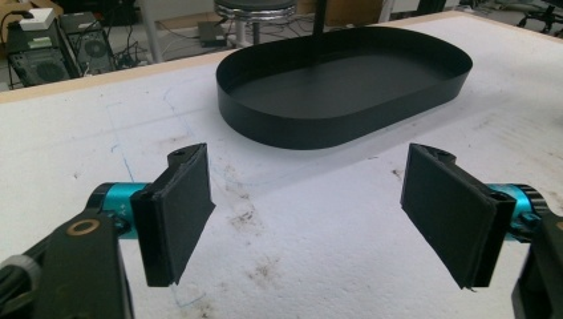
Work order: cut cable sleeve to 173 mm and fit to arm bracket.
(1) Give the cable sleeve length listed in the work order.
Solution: 173 mm
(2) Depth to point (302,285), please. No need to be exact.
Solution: 155 mm
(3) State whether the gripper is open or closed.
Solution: The gripper is open, with a wide gap between its two jaws.
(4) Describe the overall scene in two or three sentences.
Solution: A gripper with two black padded jaws and teal fittings is held over a white, scuffed work surface. A black, oval-shaped tray with raised sides sits on the surface ahead of it. Behind the table are computer equipment, cables and the base of a stool.
